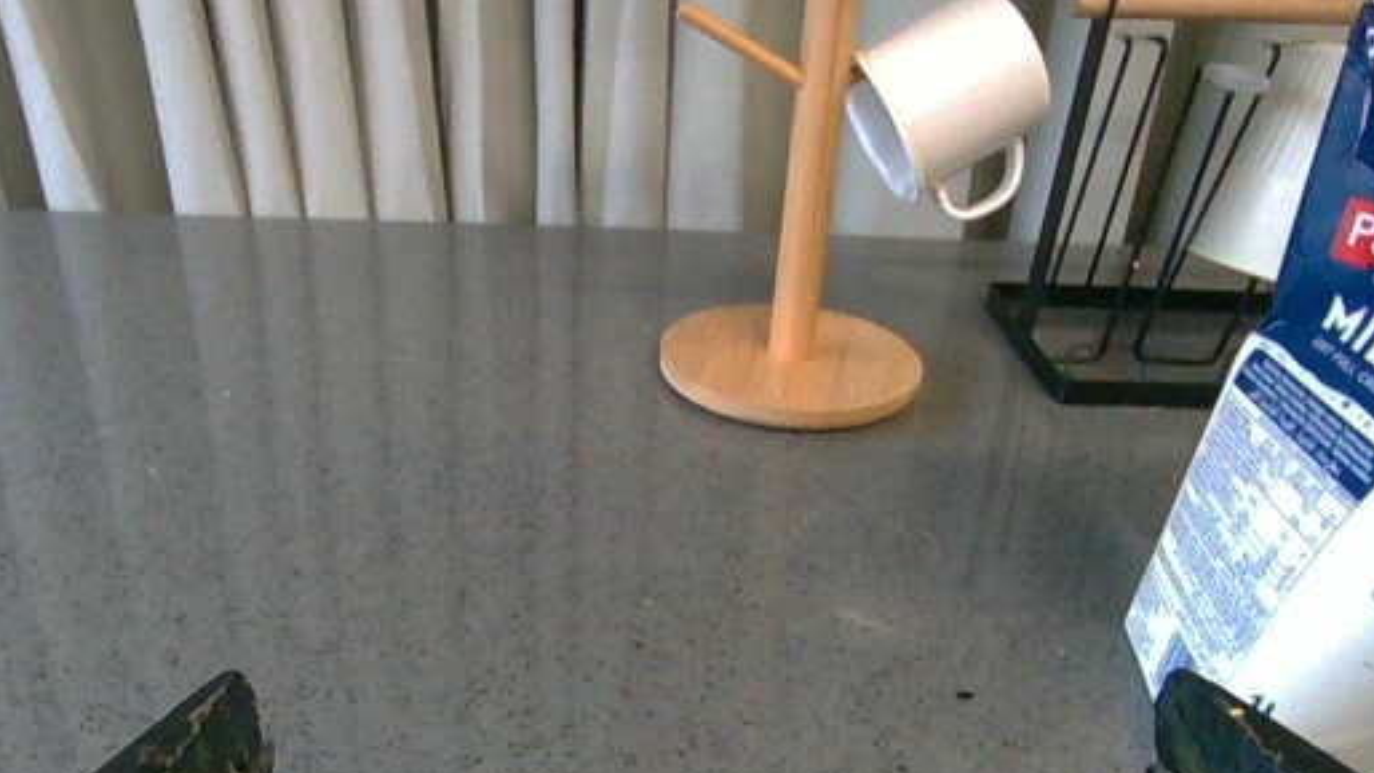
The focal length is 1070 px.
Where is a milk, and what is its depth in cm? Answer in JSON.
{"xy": [1340, 477], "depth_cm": 25.6}
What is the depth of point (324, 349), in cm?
54.1
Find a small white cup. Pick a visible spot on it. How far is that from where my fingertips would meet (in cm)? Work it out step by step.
Where the fingertips would meet: pixel (687, 687), depth ≈ 10.2 cm
Small white cup: pixel (947, 97), depth ≈ 43.6 cm
Ahead = object depth − fingertip depth = 43.6 − 10.2 = 33.4 cm
Right of the fingertips ≈ 13.6 cm
Down from the fingertips ≈ -17.1 cm
Distance = √(ahead² + right² + down²) = √(33.4² + 13.6² + (-17.1)²) = 39.9 cm
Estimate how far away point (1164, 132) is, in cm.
66.0
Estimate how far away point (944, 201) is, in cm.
47.9
